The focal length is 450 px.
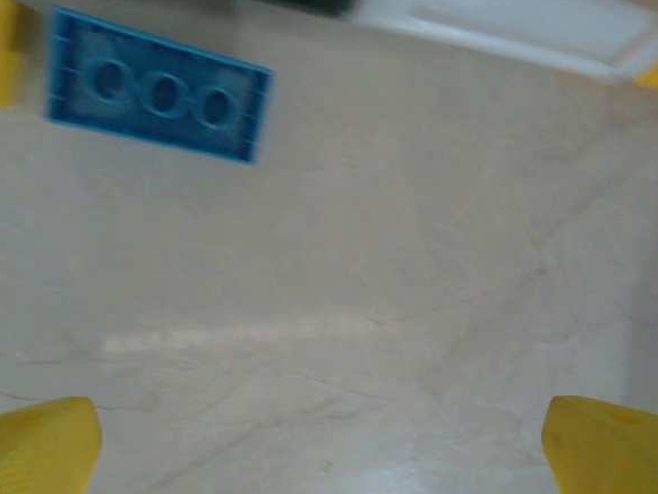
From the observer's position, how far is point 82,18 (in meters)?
0.122

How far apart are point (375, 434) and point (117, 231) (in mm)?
172

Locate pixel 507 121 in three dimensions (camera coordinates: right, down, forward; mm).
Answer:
(81, -57, 204)

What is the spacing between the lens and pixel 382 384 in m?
0.235

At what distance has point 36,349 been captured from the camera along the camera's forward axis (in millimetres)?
172

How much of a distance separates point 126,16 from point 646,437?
0.175m

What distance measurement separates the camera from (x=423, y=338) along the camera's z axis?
0.763ft

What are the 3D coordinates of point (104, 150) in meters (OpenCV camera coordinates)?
(-0.080, -0.035, 0.156)

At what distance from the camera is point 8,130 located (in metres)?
0.145

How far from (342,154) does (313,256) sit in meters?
0.046

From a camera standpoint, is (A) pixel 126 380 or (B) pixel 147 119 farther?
(A) pixel 126 380

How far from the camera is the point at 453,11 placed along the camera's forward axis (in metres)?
0.143

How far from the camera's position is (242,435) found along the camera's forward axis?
0.714ft

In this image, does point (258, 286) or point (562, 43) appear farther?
point (258, 286)

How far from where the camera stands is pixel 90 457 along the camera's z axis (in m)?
0.089

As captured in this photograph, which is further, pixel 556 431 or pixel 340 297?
pixel 340 297

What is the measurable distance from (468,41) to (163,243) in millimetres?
134

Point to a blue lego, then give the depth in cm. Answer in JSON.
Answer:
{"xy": [159, 84], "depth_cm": 13.7}

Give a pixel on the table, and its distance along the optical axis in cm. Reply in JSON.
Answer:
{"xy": [358, 318], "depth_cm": 21.5}
